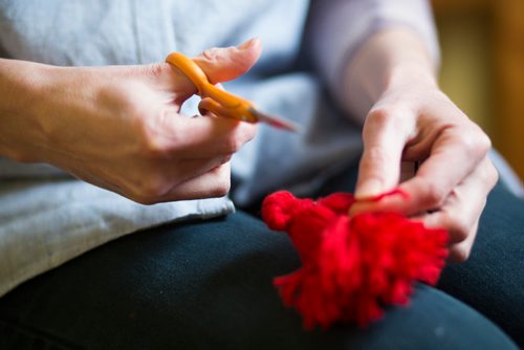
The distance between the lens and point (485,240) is 58 centimeters.
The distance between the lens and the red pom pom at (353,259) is 45 centimeters.
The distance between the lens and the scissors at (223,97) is 50 centimeters.
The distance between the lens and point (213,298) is 51 centimeters.
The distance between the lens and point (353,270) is 44 centimeters.
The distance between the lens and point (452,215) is 49 centimeters.
